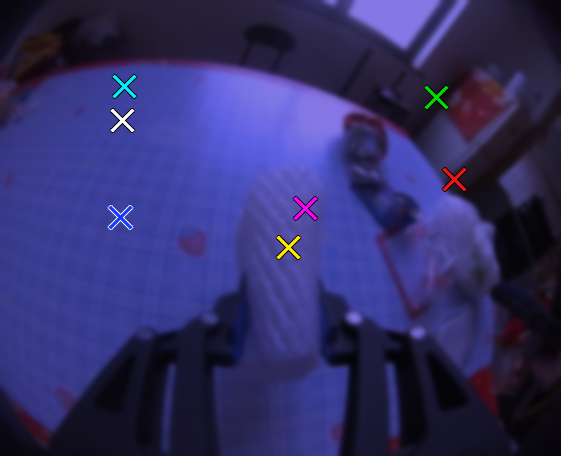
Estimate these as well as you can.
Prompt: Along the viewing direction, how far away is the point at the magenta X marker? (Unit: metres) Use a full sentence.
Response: The camera sees the point at the magenta X marker at a depth of 0.109 m.

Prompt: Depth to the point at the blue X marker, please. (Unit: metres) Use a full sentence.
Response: The scene depth at the point at the blue X marker is 0.160 m.

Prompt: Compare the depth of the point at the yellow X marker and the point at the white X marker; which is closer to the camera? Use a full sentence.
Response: Weighing the point at the yellow X marker against the point at the white X marker for camera distance, the nearer is the point at the yellow X marker.

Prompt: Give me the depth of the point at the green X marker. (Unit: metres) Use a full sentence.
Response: Along the camera's viewing axis, the point at the green X marker is 1.199 m out.

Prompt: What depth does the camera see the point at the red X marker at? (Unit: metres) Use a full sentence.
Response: From where the picture was taken, the point at the red X marker is about 1.247 m away.

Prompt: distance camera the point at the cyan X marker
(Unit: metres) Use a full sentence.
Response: The range from the camera to the point at the cyan X marker is 0.243 m.

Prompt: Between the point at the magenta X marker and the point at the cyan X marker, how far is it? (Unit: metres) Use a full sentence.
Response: The point at the magenta X marker lies at a distance from the point at the cyan X marker of about 0.394 m.

